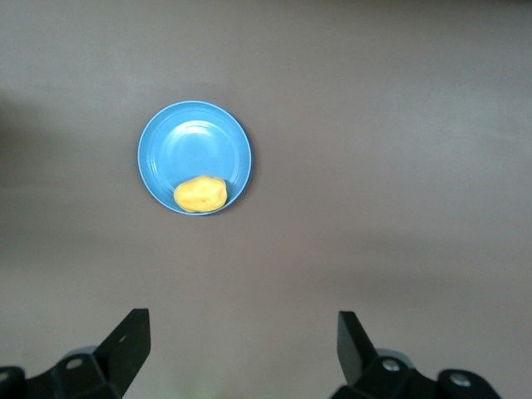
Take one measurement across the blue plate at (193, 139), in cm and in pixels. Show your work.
True span ≈ 19.9 cm
Opposite edges: (138, 157), (251, 157)
Span in the image = 251 − 138 = 113 px
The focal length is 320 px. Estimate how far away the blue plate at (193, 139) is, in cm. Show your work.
Depth = focal length × true span ÷ span in the image = 320 × 19.9 ÷ 113 = 56.4 cm
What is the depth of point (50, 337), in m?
0.64
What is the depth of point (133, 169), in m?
0.59
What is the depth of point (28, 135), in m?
0.58
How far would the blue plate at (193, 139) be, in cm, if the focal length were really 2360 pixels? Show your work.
Depth = focal length × true span ÷ span in the image = 2360 × 19.9 ÷ 113 = 415.6 cm
